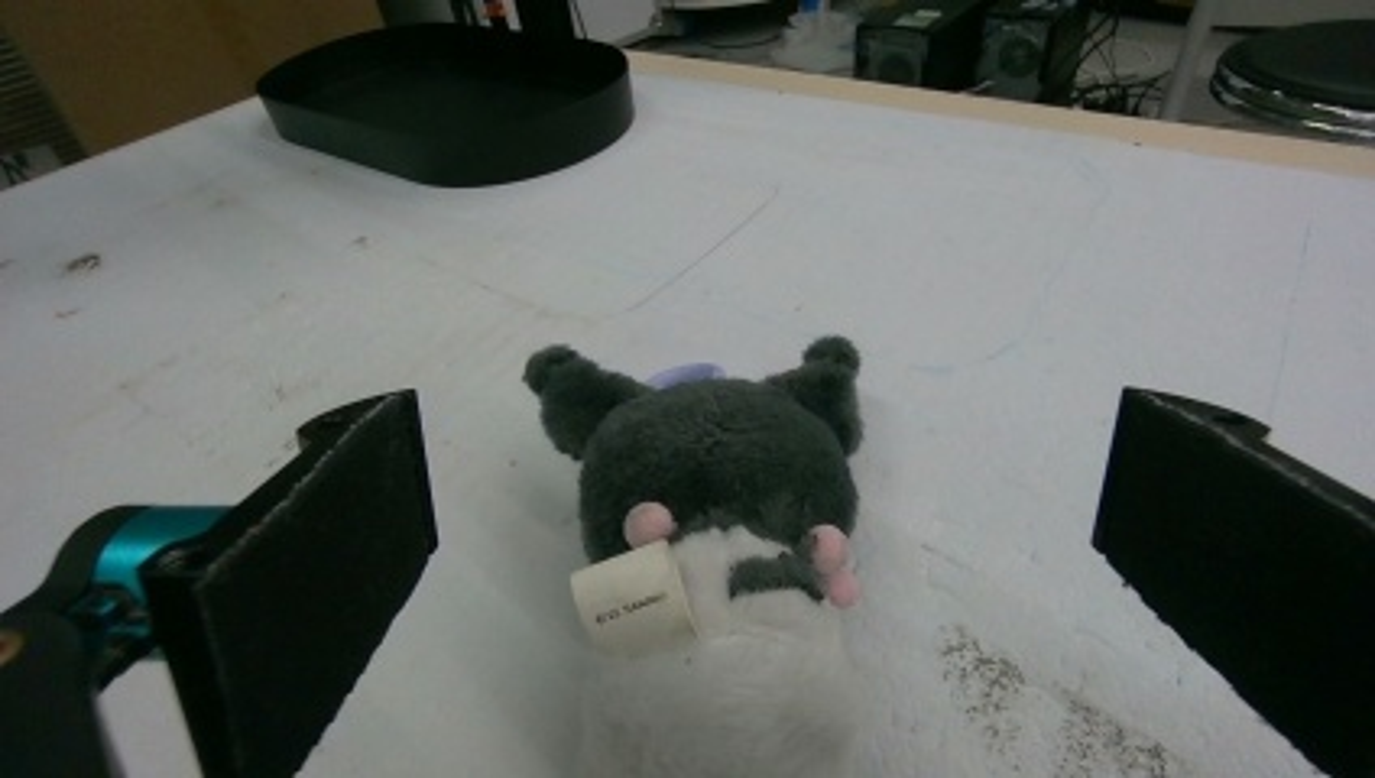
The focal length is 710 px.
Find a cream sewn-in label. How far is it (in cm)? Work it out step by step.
Location: (627, 591)
Endpoints: (582, 622), (684, 588)
Size in pixels = √((684 − 582)² + (622 − 588)²) = 108 px
Actual size ≈ 1.8 cm
Distance from the camera = focal length × actual size / size in pixels = 710 × 1.8 / 108 = 11.8 cm
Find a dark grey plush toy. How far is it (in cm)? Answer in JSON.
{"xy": [728, 448], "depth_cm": 14.7}
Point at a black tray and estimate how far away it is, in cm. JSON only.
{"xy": [455, 105], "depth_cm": 47.8}
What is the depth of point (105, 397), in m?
0.27
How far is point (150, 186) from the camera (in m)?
0.44
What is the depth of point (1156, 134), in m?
0.35
